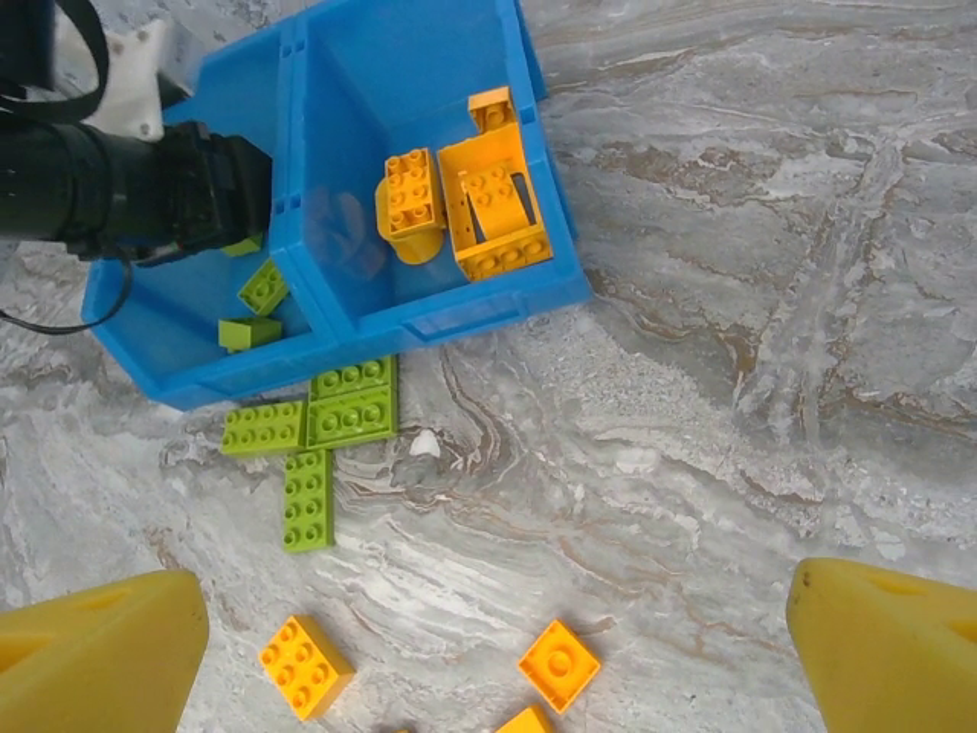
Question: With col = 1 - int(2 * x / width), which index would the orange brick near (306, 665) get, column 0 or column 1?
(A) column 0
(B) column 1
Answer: (B) column 1

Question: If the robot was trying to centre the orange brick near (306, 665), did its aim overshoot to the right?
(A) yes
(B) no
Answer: (A) yes

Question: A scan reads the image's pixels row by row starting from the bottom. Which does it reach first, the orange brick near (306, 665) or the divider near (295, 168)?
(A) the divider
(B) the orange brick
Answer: (B) the orange brick

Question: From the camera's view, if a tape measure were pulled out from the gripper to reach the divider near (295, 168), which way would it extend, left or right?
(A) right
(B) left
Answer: (B) left

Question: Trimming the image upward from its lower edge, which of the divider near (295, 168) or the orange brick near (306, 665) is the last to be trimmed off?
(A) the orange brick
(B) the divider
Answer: (B) the divider

